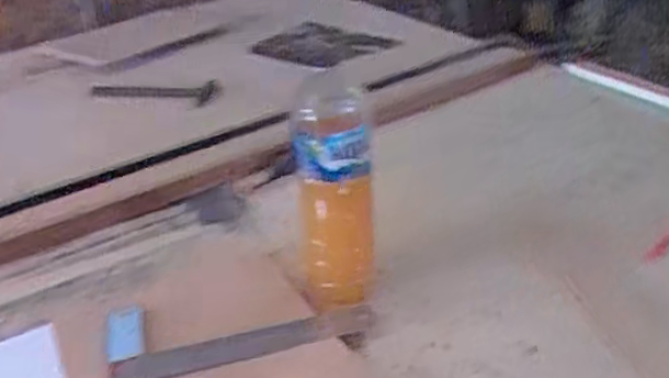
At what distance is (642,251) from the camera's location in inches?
33.73

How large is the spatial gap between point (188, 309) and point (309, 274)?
17.2 centimetres

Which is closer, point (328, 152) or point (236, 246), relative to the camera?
point (328, 152)

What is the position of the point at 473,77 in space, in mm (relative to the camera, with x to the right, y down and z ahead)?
(289, -232, 1436)

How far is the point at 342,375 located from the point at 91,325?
36.4 centimetres

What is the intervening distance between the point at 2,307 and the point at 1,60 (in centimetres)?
112.7

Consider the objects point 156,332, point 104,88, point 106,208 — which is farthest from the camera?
point 104,88

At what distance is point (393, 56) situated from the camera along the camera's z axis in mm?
1292

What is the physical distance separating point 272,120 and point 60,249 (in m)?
0.417

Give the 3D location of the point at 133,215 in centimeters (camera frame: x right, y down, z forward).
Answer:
(-30.3, 4.0, 103.9)

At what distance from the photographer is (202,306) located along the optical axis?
2.945 ft

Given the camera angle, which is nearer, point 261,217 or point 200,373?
point 200,373

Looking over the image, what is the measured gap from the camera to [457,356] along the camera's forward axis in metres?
0.762

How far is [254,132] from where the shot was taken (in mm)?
1223

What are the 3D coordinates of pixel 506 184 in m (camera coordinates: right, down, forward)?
(0.236, -0.007, 0.949)

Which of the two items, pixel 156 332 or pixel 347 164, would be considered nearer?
pixel 347 164

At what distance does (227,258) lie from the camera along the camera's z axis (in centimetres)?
92.5

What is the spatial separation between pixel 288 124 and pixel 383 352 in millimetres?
546

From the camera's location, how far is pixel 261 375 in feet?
2.412

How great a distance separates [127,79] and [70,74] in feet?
0.768

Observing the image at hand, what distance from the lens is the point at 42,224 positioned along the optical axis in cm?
108.5

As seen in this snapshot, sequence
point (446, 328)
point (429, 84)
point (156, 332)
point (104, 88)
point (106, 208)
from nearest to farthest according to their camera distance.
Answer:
point (446, 328) → point (156, 332) → point (106, 208) → point (429, 84) → point (104, 88)

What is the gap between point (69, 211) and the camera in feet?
3.628
